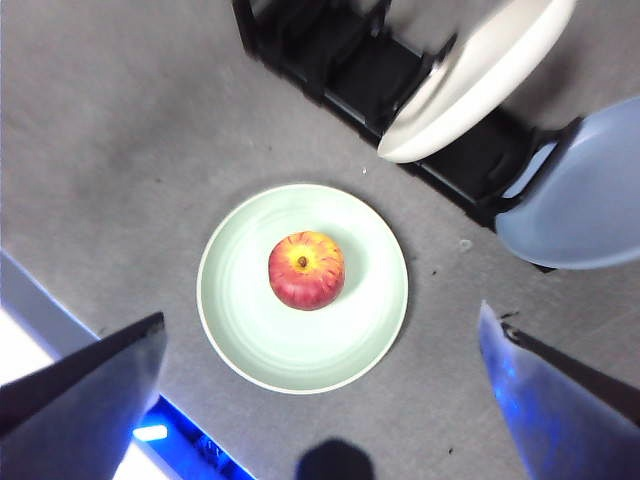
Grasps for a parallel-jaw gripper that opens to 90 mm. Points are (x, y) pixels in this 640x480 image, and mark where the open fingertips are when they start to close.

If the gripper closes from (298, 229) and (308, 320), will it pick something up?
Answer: Yes

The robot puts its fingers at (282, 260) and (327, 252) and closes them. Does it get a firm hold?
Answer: No

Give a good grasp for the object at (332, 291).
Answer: [[258, 282], [354, 265]]

